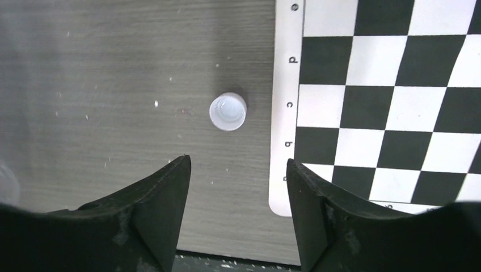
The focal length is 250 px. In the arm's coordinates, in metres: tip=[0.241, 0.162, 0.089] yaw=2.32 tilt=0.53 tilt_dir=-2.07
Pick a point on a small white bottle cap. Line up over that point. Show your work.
Small white bottle cap: at (227, 110)
Going straight down, the gripper lands at: (254, 122)
Offset right in the picture ~ -0.022 m
Offset up in the picture ~ 0.013 m
Picture right, in the arm's axes = (cos(yaw), sin(yaw)) = (cos(2.32), sin(2.32)) = (-0.681, 0.732)
Picture up, in the arm's axes = (-sin(yaw), cos(yaw)) = (-0.732, -0.681)
Move = offset right * picture right + offset up * picture up = -0.022 * (-0.681, 0.732) + 0.013 * (-0.732, -0.681) = (0.005, -0.025) m
Target = tip + move = (0.241, 0.162) + (0.005, -0.025) = (0.246, 0.137) m
Length of the move = sqrt(0.005**2 + (-0.025)**2) = 0.025 m
Lined up already (within 0.02 m)? 0.025 >= 0.02, so no
